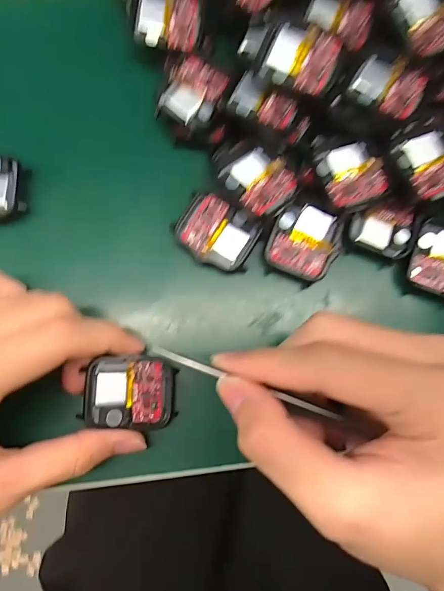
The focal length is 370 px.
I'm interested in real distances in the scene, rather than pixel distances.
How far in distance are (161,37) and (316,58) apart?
0.091 m

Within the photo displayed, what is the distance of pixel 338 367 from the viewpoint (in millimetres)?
137

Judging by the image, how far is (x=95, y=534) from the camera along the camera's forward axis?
13.05 inches

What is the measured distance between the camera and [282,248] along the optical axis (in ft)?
0.684

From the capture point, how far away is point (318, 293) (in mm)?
213

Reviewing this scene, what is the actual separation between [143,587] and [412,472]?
0.298 meters

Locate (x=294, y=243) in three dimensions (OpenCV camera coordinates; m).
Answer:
(0.041, -0.029, 0.211)

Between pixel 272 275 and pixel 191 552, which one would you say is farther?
pixel 191 552

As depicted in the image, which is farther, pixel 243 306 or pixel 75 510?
pixel 75 510

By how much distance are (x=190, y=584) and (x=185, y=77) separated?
39.7cm

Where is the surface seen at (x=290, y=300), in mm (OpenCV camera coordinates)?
(39, 3, 212)

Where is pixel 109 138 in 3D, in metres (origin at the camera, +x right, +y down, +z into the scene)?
(-0.069, -0.097, 0.227)

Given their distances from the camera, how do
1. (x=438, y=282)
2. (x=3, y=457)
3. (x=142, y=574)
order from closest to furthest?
1. (x=3, y=457)
2. (x=438, y=282)
3. (x=142, y=574)

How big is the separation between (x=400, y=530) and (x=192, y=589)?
27.6 centimetres

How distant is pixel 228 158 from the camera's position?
204 millimetres

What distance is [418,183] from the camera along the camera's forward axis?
19.7 centimetres

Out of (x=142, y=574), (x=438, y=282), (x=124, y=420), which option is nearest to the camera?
(x=124, y=420)

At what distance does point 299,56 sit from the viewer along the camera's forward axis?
0.644 ft

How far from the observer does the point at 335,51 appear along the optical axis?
0.638 ft

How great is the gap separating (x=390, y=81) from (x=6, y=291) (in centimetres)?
22.8

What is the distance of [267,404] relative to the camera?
0.145m

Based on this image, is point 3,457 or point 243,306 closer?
point 3,457

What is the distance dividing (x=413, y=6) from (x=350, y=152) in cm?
7.5
